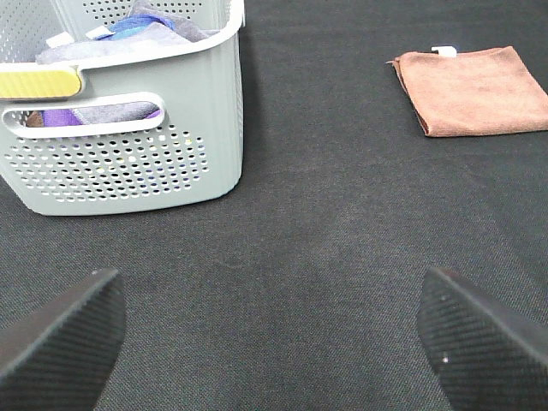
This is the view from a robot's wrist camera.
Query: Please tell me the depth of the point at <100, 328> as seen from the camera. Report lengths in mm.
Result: Maybe 98 mm.
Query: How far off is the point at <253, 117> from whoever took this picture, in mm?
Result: Close to 519 mm.
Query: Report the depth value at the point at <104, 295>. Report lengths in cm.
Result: I'd say 10.0 cm.
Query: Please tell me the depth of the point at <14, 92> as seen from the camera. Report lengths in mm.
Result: The depth is 291 mm.
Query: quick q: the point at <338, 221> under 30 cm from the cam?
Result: no
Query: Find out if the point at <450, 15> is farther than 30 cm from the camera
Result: yes
